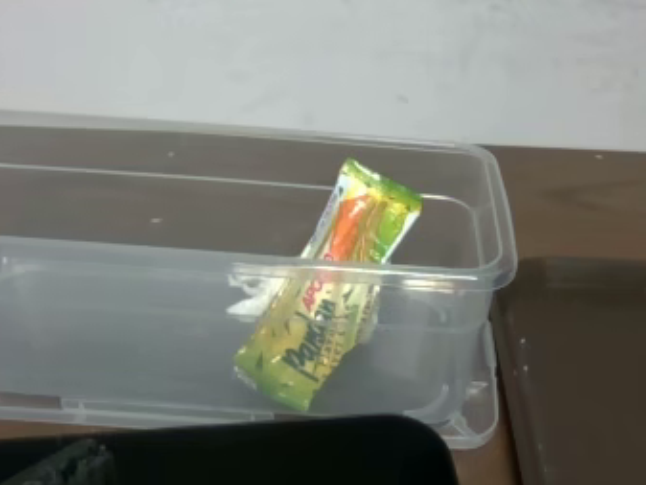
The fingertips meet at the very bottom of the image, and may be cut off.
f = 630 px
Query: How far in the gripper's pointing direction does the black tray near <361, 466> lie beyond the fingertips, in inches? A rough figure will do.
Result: 5 in.
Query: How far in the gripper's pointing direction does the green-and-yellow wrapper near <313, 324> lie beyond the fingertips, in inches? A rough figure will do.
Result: 6 in.
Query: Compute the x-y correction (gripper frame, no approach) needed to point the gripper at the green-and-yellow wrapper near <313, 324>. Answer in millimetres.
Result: It's 37 mm to the left and 80 mm down in the gripper's frame.
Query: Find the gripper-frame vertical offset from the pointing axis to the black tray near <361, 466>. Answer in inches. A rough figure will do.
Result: The TCP, moving up or down in the gripper's frame to center on the black tray near <361, 466>, needs to go 5 in down.
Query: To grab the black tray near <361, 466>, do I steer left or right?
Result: Left!
